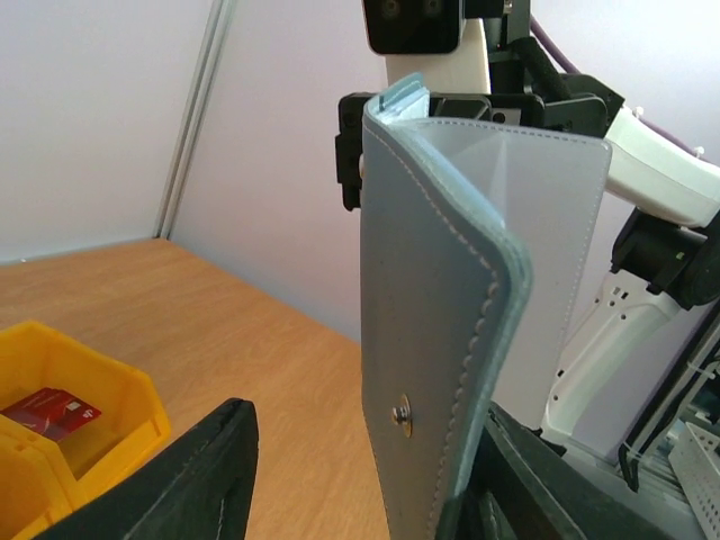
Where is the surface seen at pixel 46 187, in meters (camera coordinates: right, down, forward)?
(-0.483, -0.124, 0.680)

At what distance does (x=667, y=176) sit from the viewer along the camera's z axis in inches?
14.12

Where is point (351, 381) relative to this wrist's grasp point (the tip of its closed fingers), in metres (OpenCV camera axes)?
(-0.009, 0.152, 0.616)

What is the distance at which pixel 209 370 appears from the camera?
1.967 ft

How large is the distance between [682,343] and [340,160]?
738 millimetres

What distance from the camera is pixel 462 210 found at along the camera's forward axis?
6.5 centimetres

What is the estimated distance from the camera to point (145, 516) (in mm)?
56

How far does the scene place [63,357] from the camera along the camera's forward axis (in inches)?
17.17

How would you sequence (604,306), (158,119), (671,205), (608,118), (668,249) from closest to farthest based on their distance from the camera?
1. (608,118)
2. (671,205)
3. (668,249)
4. (604,306)
5. (158,119)

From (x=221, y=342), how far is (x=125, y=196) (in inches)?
15.04

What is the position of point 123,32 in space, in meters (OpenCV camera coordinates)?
(-0.364, -0.367, 0.681)

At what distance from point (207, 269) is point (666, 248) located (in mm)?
753

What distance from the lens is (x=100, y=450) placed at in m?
0.42

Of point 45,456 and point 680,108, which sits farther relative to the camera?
point 680,108

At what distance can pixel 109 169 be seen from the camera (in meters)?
0.78

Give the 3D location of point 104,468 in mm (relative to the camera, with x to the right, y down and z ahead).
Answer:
(-211, 169, 364)

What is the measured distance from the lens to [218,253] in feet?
3.08

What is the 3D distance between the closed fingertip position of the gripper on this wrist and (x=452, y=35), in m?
0.17

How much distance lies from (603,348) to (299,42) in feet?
2.34

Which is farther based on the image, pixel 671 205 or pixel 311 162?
pixel 311 162

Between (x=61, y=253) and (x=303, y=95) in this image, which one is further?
(x=303, y=95)

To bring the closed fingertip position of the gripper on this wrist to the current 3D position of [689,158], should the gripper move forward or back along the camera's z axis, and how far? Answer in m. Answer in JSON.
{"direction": "forward", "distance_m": 0.264}

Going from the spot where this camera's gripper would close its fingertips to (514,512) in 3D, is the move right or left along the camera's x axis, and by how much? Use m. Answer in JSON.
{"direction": "right", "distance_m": 0.025}

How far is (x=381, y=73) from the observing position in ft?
2.54

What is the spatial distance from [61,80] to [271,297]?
0.49m

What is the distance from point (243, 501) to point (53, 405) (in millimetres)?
431

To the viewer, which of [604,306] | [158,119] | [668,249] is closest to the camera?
[668,249]
